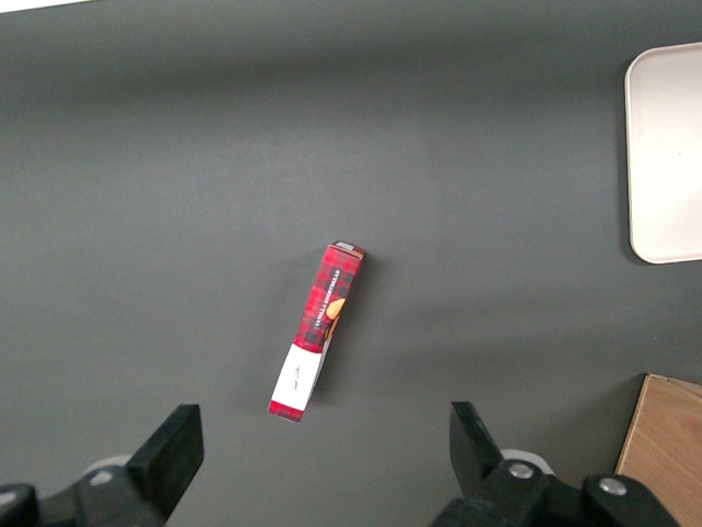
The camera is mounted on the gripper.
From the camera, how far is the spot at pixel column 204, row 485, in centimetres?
61.4 cm
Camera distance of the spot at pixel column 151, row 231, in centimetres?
56.3 cm
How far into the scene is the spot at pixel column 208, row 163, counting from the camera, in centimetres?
55.1 cm
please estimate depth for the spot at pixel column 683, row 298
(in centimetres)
55.5 cm
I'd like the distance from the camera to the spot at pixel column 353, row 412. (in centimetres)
58.2 cm
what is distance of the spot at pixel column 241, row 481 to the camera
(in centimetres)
60.0 cm
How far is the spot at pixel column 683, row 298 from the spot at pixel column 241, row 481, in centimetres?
64.9 cm
